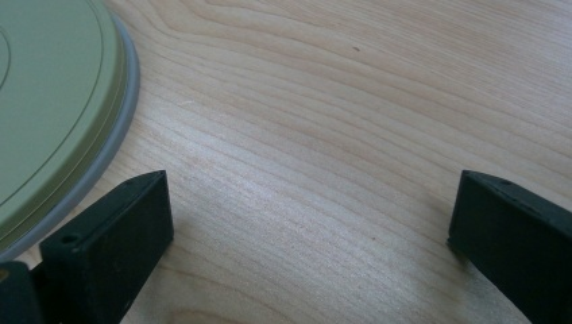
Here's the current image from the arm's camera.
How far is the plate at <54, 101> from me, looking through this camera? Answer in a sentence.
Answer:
The plate at <54, 101> is at a depth of 10.9 centimetres.
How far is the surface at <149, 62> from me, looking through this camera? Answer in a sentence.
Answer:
The surface at <149, 62> is at a depth of 13.2 centimetres.
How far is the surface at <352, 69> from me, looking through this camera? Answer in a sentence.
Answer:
The surface at <352, 69> is at a depth of 12.9 centimetres.
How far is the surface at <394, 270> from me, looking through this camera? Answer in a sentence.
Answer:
The surface at <394, 270> is at a depth of 9.2 centimetres.
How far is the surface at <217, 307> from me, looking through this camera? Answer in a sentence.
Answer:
The surface at <217, 307> is at a depth of 8.7 centimetres.
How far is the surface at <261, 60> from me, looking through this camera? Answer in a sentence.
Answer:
The surface at <261, 60> is at a depth of 13.2 centimetres.
